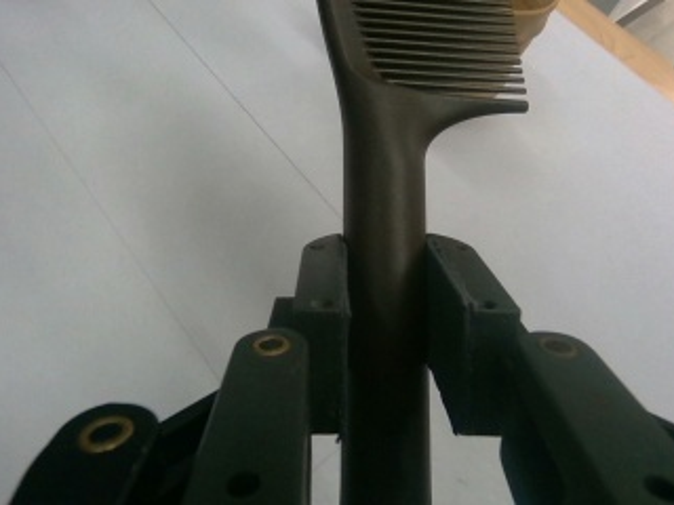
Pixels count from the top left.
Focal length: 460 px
Prompt: If I'm looking through this camera, how far away is the spot at pixel (548, 381)?
[A] 1.5 in
[B] 2.4 in
Response: [B] 2.4 in

Prompt: How far does the comb near (392, 190) lie from the point of view of this shot?
[A] 2.1 in
[B] 3.4 in
Response: [B] 3.4 in

Prompt: In terms of depth, which comes first from the camera: the spot at pixel (546, 226) or the spot at pixel (588, 409)?
[A] the spot at pixel (546, 226)
[B] the spot at pixel (588, 409)
Response: [B] the spot at pixel (588, 409)

